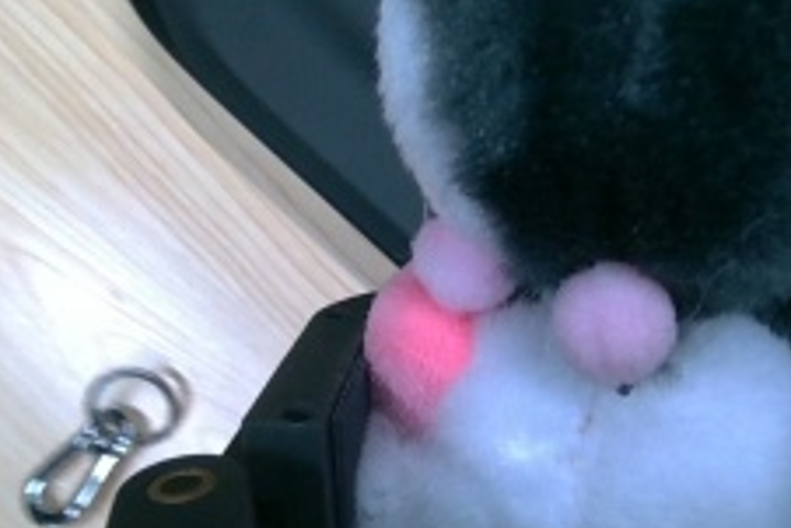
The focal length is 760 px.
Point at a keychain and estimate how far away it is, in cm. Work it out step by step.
Location: (113, 431)
Endpoints: (24, 505), (169, 372)
Apparent size = √((169 − 24)² + (505 − 372)²) = 197 px
Physical size ≈ 6.7 cm
Depth = focal length × physical size ÷ apparent size = 760 × 6.7 ÷ 197 = 25.8 cm
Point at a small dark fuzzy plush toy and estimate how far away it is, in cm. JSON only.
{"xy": [684, 71], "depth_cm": 6.4}
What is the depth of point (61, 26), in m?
0.28
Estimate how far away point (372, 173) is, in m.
0.28
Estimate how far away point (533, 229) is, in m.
0.08
